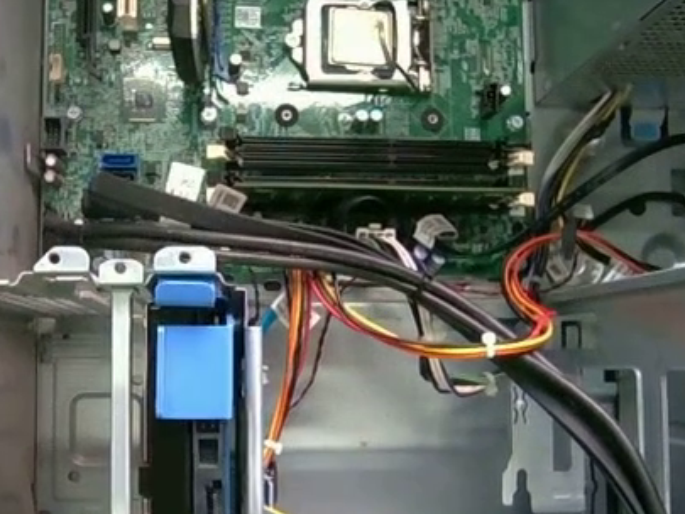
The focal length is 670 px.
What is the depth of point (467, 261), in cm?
33.6
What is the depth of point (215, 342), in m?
0.187
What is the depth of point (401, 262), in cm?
27.6
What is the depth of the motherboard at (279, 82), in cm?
34.0
